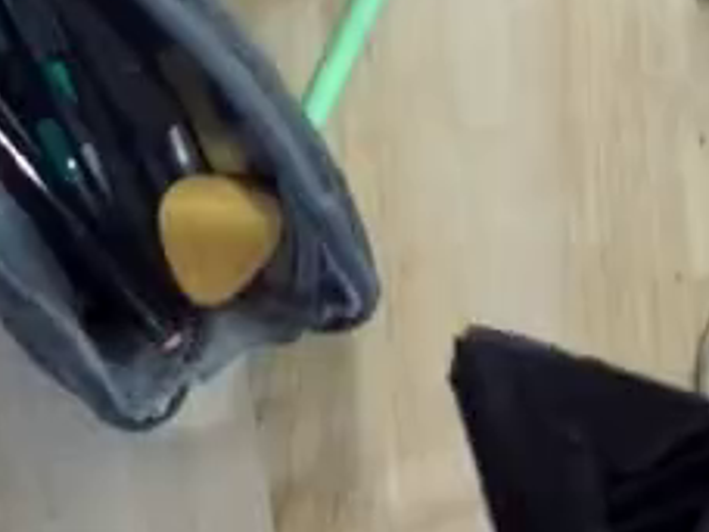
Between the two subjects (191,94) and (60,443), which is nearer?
(191,94)

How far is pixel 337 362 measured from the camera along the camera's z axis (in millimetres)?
416

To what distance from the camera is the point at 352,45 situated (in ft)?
1.293

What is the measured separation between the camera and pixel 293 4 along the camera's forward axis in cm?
39.3

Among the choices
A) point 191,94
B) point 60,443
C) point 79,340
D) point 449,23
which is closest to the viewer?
point 79,340

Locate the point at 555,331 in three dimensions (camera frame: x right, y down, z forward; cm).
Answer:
(7.4, 2.5, 44.7)

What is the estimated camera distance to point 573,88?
437mm

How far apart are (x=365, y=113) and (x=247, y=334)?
0.312ft

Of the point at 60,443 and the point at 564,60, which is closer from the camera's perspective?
the point at 60,443

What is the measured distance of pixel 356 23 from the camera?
1.293 ft

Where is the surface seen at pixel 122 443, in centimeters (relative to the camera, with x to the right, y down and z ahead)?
(-8.1, 6.2, 39.0)

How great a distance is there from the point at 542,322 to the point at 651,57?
107 mm

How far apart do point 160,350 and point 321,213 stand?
81mm

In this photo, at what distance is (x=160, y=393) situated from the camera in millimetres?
343

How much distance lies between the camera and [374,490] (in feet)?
1.404

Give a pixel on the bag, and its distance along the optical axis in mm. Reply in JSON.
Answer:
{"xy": [88, 119], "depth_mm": 343}

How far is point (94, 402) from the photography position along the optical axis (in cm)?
31.0
